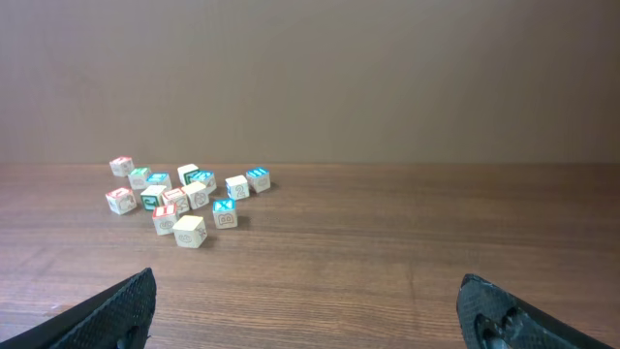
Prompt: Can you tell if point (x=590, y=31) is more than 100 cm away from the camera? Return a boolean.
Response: False

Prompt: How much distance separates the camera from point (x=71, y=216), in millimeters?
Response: 490 mm.

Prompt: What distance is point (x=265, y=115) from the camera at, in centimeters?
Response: 60.3 cm.

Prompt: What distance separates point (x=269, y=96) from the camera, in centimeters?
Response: 58.5 cm.

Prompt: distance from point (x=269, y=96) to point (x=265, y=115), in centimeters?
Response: 3.8 cm.

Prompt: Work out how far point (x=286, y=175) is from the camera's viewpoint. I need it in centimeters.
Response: 58.0 cm.

